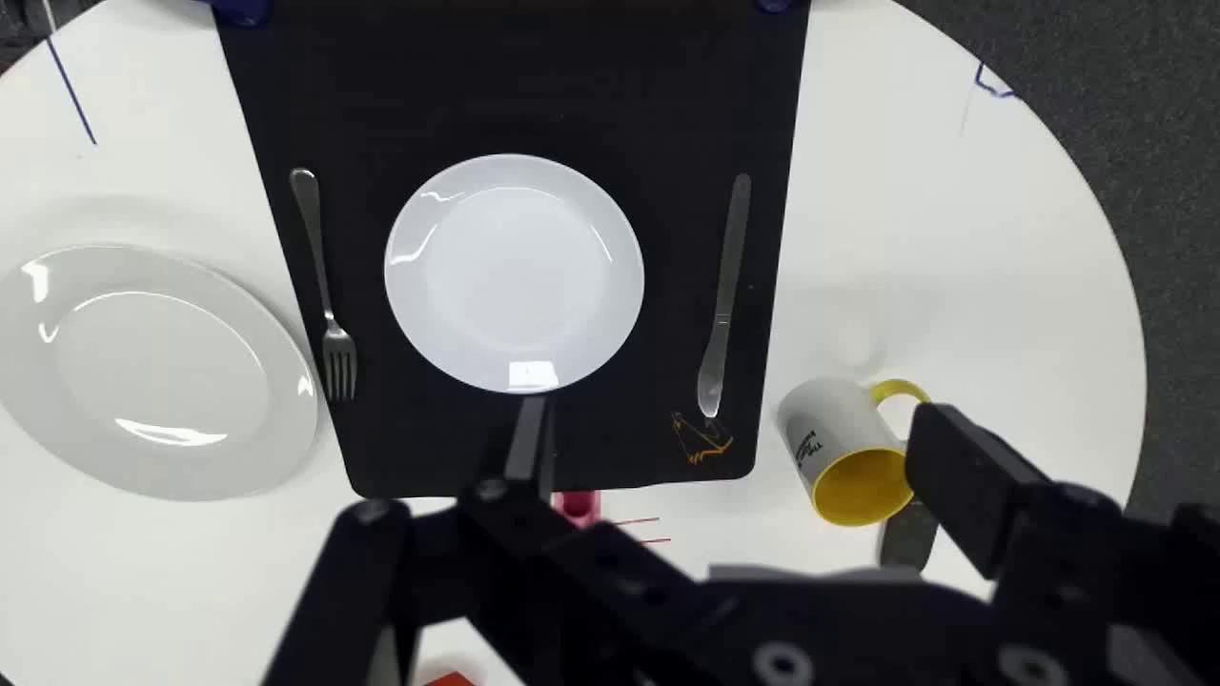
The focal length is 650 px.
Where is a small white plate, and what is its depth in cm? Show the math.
Location: (515, 276)
Opposite edges: (384, 274), (644, 274)
Size in the image = 644 - 384 = 260 px
Actual size: about 19.0 cm
Depth = focal length * actual size / size in the image = 650 * 19.0 / 260 = 47.5 cm
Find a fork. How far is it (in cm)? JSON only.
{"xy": [320, 276], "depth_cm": 48.2}
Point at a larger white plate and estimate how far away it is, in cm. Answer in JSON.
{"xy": [143, 372], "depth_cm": 51.7}
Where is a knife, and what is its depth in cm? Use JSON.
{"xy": [727, 295], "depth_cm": 51.3}
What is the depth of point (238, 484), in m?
0.56
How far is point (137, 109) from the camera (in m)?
0.43
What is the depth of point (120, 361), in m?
0.51
